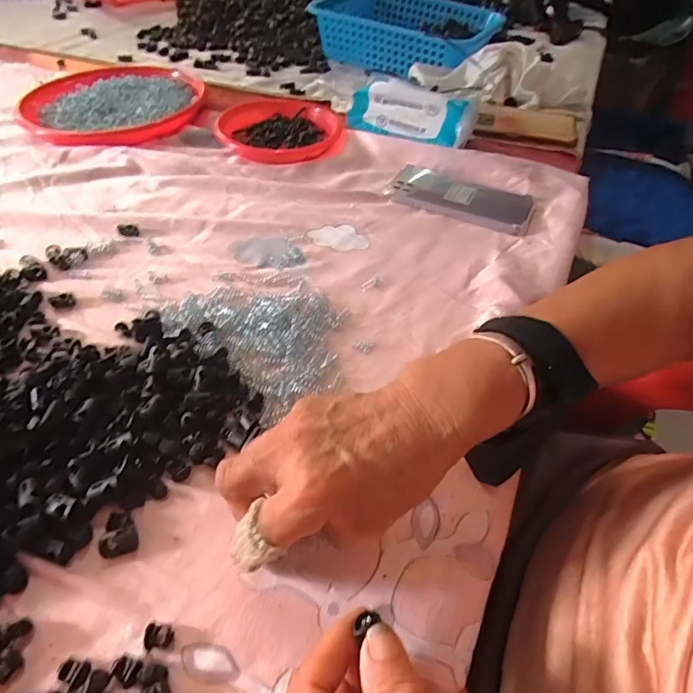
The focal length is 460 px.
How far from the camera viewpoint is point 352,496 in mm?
213

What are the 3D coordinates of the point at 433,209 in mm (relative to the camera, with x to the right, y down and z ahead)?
(98, -156, 524)

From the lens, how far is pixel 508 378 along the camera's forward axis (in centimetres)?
24.8

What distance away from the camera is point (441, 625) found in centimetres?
24.3

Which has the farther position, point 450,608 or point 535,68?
point 535,68

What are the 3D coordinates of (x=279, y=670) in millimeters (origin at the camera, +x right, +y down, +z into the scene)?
(-33, 161, 230)

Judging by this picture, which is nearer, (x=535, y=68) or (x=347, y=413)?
(x=347, y=413)

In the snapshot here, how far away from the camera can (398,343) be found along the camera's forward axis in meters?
0.38

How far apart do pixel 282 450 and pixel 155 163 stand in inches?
19.05

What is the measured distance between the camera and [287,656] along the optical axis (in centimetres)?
23.5

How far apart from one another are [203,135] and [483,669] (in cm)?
66.3

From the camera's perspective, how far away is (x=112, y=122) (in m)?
0.64

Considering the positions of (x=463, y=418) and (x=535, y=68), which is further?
(x=535, y=68)

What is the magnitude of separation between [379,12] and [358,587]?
3.729 ft

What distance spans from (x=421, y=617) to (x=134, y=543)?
0.17 meters

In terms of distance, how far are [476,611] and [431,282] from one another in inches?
10.77

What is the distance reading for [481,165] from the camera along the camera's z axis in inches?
22.34

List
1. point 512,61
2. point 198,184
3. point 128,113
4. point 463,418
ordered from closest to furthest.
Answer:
point 463,418, point 198,184, point 128,113, point 512,61

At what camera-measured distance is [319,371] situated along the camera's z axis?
0.35 m

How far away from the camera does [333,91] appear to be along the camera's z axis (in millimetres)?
758

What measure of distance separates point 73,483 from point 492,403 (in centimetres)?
25.1

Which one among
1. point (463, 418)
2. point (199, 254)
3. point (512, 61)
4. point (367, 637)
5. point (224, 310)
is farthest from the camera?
point (512, 61)

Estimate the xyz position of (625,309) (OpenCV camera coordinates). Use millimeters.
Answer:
(159, -21, 264)
